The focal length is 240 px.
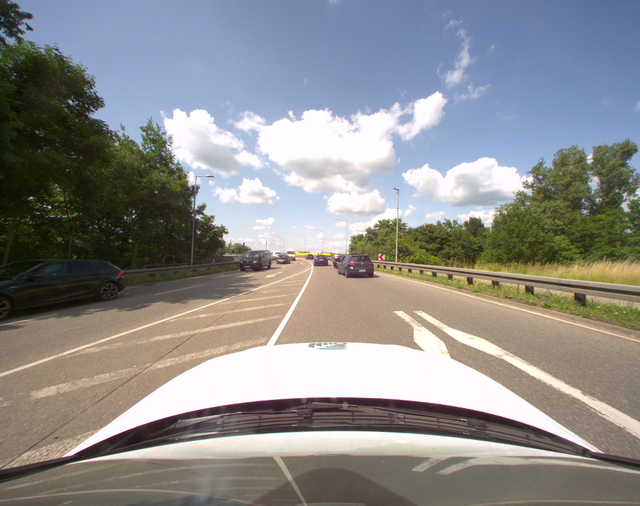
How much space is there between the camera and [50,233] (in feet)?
60.0

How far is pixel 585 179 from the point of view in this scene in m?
44.1

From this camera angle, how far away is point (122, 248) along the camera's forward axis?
18848 millimetres

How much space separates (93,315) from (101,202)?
27.6ft

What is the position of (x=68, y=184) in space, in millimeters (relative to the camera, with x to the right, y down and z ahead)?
(-10406, -2703, 9728)

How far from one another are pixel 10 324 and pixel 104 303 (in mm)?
2356

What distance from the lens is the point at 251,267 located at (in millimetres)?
22210

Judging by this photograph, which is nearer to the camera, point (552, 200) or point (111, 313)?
point (111, 313)

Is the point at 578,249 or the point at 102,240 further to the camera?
the point at 578,249

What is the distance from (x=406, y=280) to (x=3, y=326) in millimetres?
13895

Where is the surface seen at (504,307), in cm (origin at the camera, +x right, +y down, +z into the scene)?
(492, 152, 657)

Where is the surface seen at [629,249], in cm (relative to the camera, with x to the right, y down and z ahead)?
(3860, -25, 3028)

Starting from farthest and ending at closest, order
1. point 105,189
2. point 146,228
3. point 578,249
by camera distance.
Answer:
point 578,249 → point 146,228 → point 105,189

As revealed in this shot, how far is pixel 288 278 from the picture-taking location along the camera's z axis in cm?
1508

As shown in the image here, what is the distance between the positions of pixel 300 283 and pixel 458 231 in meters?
47.0

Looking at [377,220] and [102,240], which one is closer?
[102,240]

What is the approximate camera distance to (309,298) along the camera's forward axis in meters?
8.13

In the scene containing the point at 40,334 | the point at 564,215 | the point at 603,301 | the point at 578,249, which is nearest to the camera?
the point at 40,334

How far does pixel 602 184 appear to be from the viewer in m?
41.0

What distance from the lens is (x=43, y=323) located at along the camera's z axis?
554 cm

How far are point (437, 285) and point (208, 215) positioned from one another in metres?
26.4

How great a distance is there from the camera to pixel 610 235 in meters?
32.2

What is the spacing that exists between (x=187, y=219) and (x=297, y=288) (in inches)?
497
